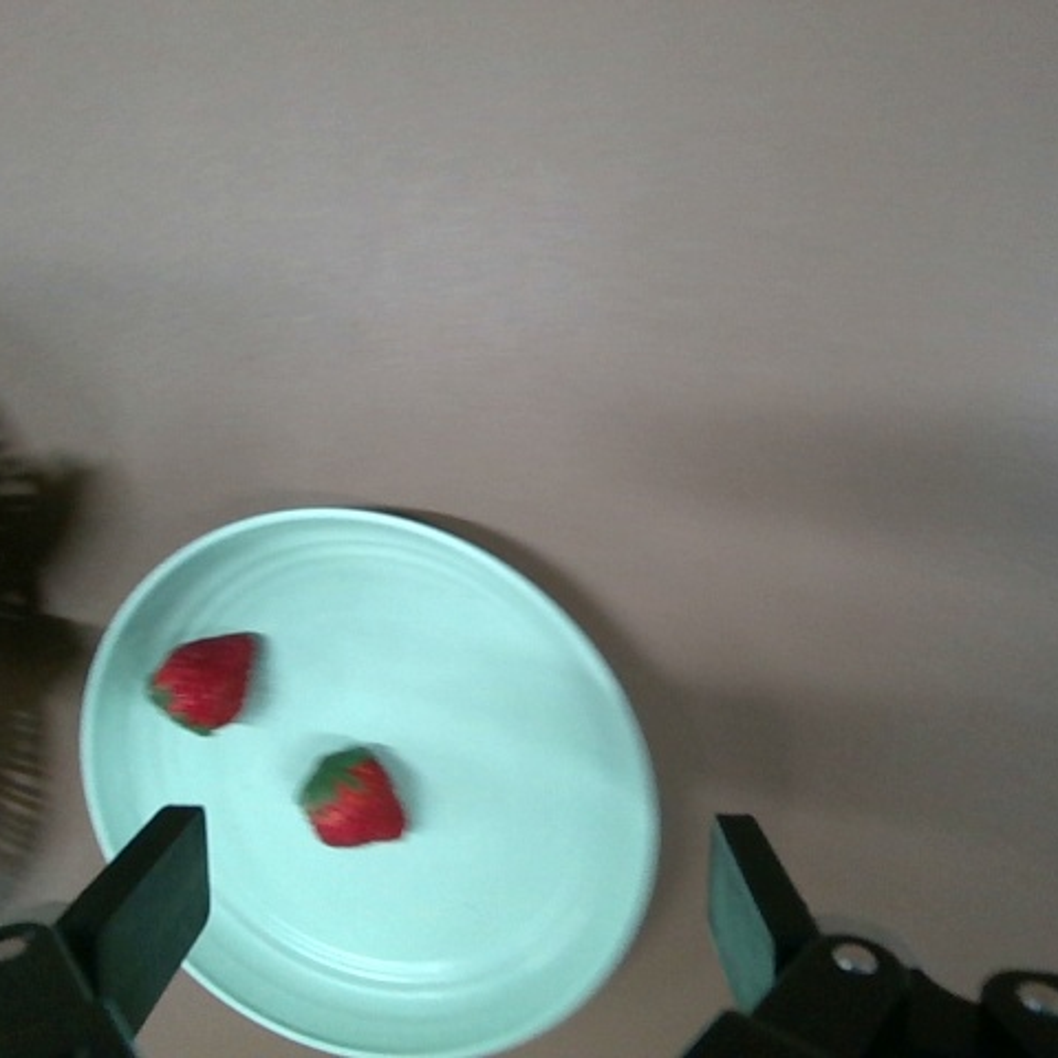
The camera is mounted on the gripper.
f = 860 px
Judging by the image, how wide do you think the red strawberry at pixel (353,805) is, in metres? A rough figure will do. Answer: 0.03 meters, roughly.
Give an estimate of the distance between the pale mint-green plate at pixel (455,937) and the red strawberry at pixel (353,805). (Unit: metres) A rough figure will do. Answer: Approximately 0.07 meters.
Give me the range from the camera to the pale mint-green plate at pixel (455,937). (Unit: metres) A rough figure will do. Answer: 0.30 meters from the camera.
